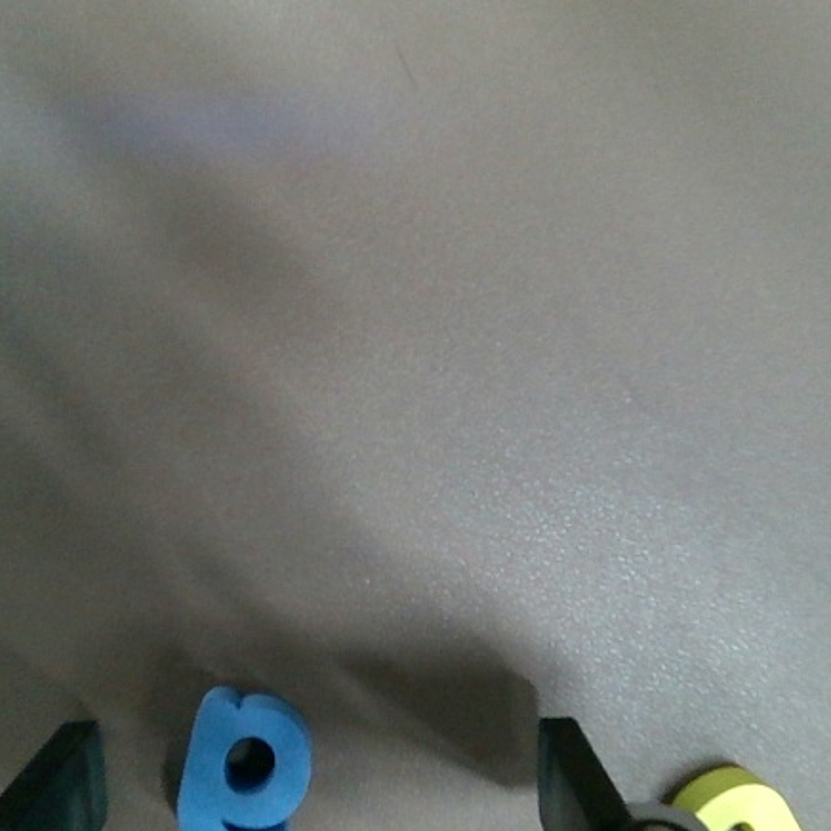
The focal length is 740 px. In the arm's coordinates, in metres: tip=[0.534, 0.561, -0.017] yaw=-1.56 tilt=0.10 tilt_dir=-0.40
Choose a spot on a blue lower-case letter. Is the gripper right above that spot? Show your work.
Blue lower-case letter: pixel (246, 782)
Spot straight below the gripper: (321, 728)
Offset right in the picture ≈ -0.015 m
Offset up in the picture ≈ -0.003 m
Picture right, in the arm's axes = (cos(yaw), sin(yaw)) = (cos(-1.56), sin(-1.56)) = (0.011, -1.000)
Picture up, in the arm's axes = (-sin(yaw), cos(yaw)) = (1.000, 0.011)
Move = offset right * picture right + offset up * picture up = -0.015 * (0.011, -1.000) + (-0.003) * (1.000, 0.011) = (-0.003, 0.015) m
Goal = tip + move = (0.534, 0.561) + (-0.003, 0.015) = (0.531, 0.576) m
Distance to move = sqrt((-0.003)^2 + 0.015^2) = 0.015 m
Lined up (within 0.02 m)? 0.015 < 0.02, so yes
